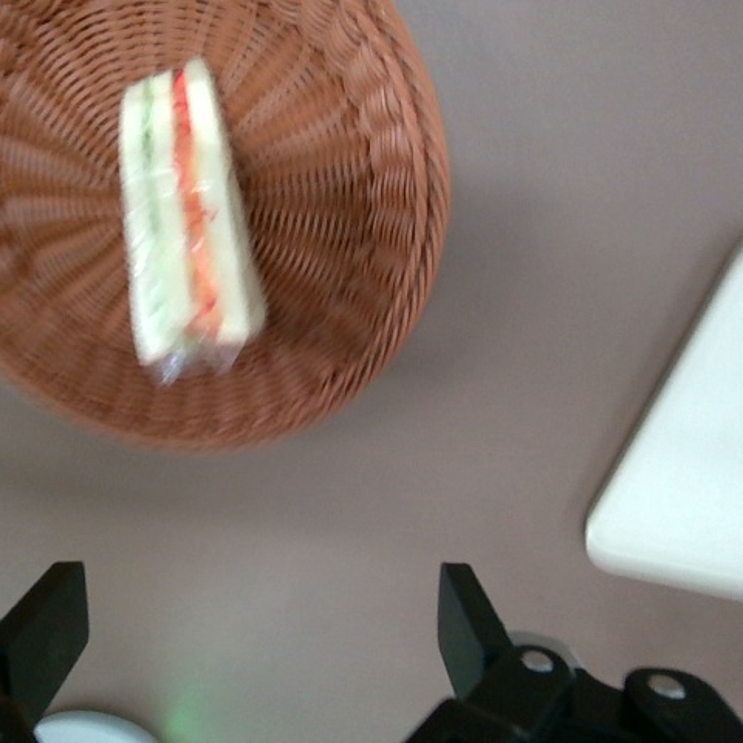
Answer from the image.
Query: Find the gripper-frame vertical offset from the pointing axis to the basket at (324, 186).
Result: Up by 13.1 cm.
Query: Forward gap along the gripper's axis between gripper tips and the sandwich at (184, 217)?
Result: 13.0 cm.
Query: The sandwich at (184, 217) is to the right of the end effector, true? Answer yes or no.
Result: No.
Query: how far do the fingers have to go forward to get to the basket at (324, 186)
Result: 20.3 cm.
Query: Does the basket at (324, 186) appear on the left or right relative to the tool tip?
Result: Right.
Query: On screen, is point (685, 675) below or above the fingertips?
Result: Below.
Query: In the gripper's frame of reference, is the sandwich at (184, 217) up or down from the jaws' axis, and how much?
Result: Up by 10.6 cm.
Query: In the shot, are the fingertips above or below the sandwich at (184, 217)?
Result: Below.
